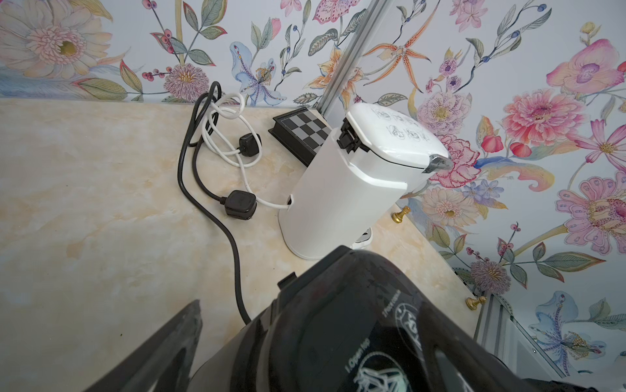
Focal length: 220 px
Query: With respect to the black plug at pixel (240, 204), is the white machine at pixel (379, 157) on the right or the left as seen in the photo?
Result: Right
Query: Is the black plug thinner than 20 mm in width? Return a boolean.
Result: False
